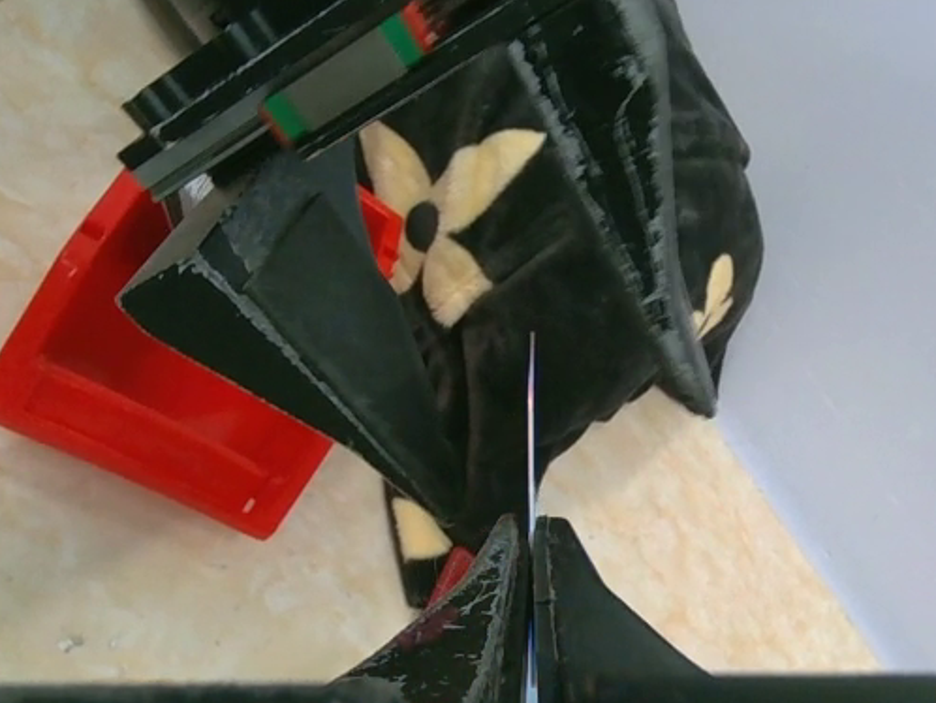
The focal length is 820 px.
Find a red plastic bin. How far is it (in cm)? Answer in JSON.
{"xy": [91, 388], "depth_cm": 30.2}
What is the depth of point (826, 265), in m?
0.677
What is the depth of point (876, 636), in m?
0.772
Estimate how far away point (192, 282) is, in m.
0.146
